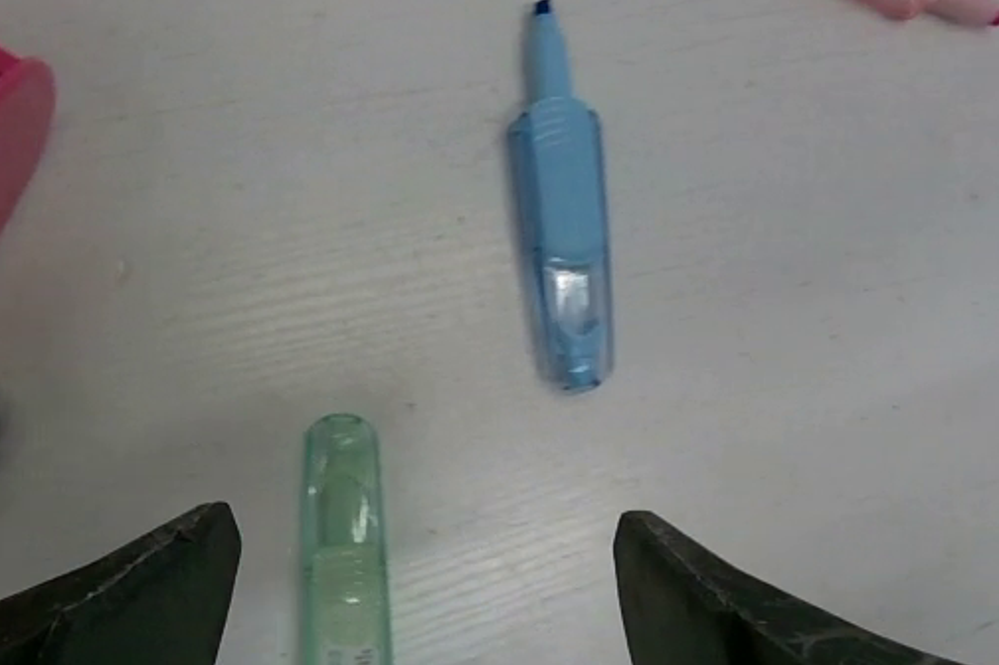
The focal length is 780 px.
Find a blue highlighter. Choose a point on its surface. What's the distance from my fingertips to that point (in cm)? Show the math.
Where the fingertips would meet: at (422, 526), depth ≈ 14.9 cm
Blue highlighter: at (564, 254), depth ≈ 23.1 cm
Forward = object depth − fingertip depth = 23.1 − 14.9 = 8.2 cm
Right of the fingertips ≈ 3.9 cm
Down from the fingertips ≈ -7.1 cm
Total distance = √(forward² + right² + down²) = √(8.2² + 3.9² + (-7.1)²) = 11.5 cm
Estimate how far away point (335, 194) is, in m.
0.226
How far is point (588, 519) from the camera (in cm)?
25.0
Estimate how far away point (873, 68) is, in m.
0.264
